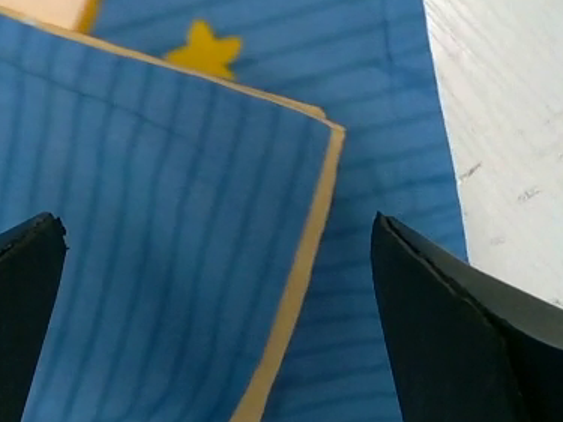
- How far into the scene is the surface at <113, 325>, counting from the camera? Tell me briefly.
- Around 23.0 centimetres.
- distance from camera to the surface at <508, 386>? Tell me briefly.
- The camera is 7.8 centimetres from the surface at <508, 386>.
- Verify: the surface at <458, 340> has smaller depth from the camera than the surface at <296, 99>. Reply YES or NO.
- YES
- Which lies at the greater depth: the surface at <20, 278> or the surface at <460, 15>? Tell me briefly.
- Looks like the surface at <460, 15>.
